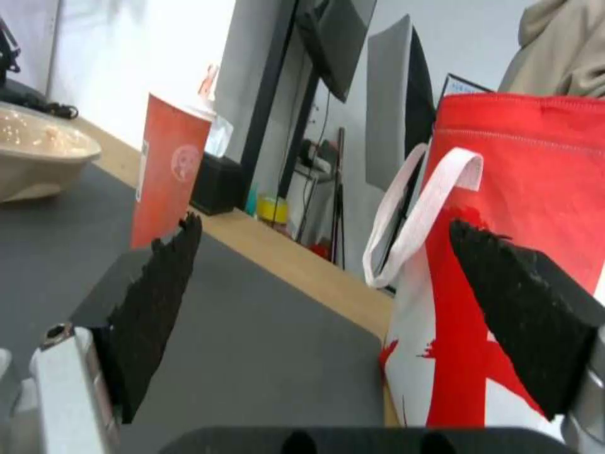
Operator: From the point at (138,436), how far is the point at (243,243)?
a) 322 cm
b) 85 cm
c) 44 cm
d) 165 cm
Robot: c
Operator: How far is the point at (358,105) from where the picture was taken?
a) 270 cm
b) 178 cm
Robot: a
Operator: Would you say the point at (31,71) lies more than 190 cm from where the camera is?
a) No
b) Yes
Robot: a
